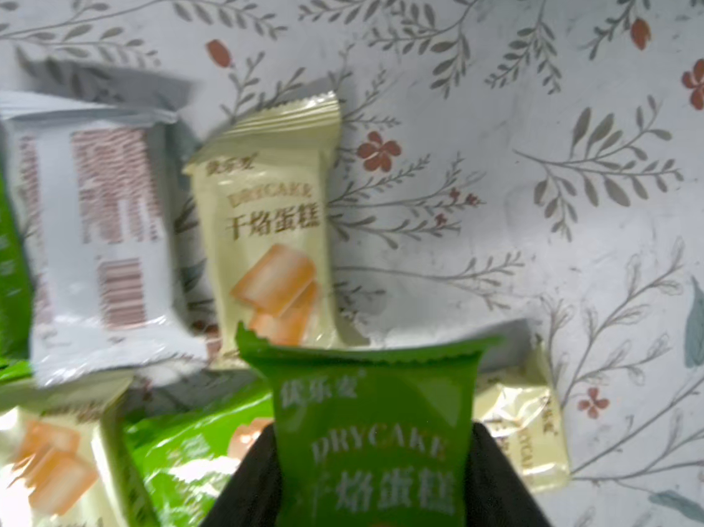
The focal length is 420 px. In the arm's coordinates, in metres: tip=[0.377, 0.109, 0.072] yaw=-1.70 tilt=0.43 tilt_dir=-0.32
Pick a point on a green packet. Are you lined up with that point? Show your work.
Green packet: at (349, 448)
Spot straight below the gripper: (381, 444)
Gap right in the image ≈ -0.008 m
Gap up in the image ≈ 0.013 m
Image right, in the arm's axes = (cos(yaw), sin(yaw)) = (cos(-1.70), sin(-1.70)) = (-0.129, -0.992)
Image up, in the arm's axes = (-sin(yaw), cos(yaw)) = (0.992, -0.129)
Move = gap right · image right + gap up · image up = -0.008 · (-0.129, -0.992) + 0.013 · (0.992, -0.129) = (0.014, 0.006) m
Target = tip + move = (0.377, 0.109) + (0.014, 0.006) = (0.391, 0.115) m
Length of the move = √(0.014² + 0.006²) = 0.015 m
Lined up (within 0.02 m)? 0.015 < 0.02, so yes
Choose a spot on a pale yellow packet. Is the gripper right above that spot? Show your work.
Pale yellow packet: at (515, 406)
Spot straight below the gripper: (381, 444)
Gap right in the image ≈ 0.052 m
Gap up in the image ≈ -0.017 m, ignoring height (the point only appears above the landing spot because of the viewpoint)
Image right, in the arm's axes = (cos(yaw), sin(yaw)) = (cos(-1.70), sin(-1.70)) = (-0.129, -0.992)
Image up, in the arm's axes = (-sin(yaw), cos(yaw)) = (0.992, -0.129)
Move = gap right · image right + gap up · image up = 0.052 · (-0.129, -0.992) + (-0.017) · (0.992, -0.129) = (-0.024, -0.049) m
Target = tip + move = (0.377, 0.109) + (-0.024, -0.049) = (0.353, 0.060) m
Length of the move = √((-0.024)² + (-0.049)²) = 0.055 m
Lined up (within 0.02 m)? 0.055 ≥ 0.02, so no
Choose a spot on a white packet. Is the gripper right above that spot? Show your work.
White packet: at (87, 172)
Spot straight below the gripper: (381, 444)
Gap right in the image ≈ -0.089 m
Gap up in the image ≈ 0.057 m
Image right, in the arm's axes = (cos(yaw), sin(yaw)) = (cos(-1.70), sin(-1.70)) = (-0.129, -0.992)
Image up, in the arm's axes = (-sin(yaw), cos(yaw)) = (0.992, -0.129)
Move = gap right · image right + gap up · image up = -0.089 · (-0.129, -0.992) + 0.057 · (0.992, -0.129) = (0.068, 0.081) m
Target = tip + move = (0.377, 0.109) + (0.068, 0.081) = (0.445, 0.190) m
Length of the move = √(0.068² + 0.081²) = 0.106 m
Lined up (within 0.02 m)? 0.106 ≥ 0.02, so no
